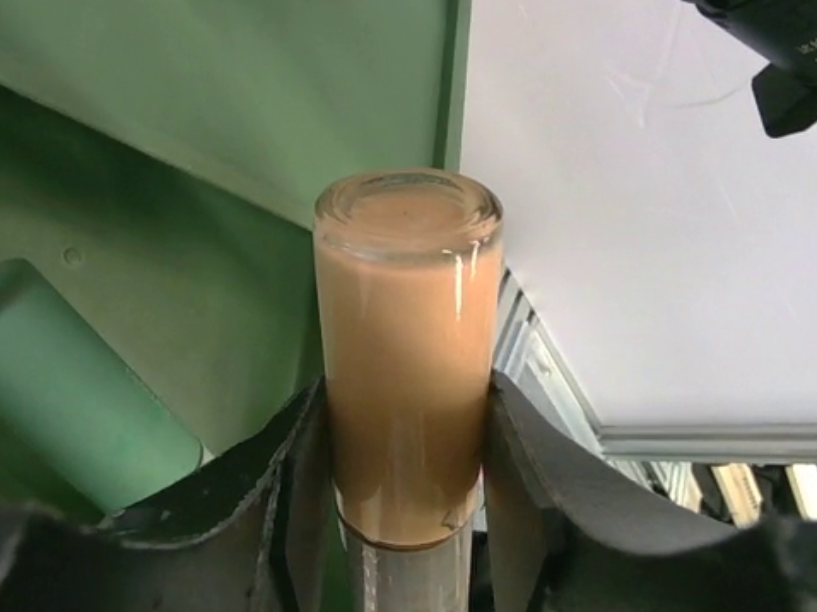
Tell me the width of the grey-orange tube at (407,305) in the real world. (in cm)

3.0 centimetres

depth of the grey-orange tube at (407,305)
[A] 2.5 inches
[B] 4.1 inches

B

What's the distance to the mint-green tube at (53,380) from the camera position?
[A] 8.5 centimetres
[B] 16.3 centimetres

B

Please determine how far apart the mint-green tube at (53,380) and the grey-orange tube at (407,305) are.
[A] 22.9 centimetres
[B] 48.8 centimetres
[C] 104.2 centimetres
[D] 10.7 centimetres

D

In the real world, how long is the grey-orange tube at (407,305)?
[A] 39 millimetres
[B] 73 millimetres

B

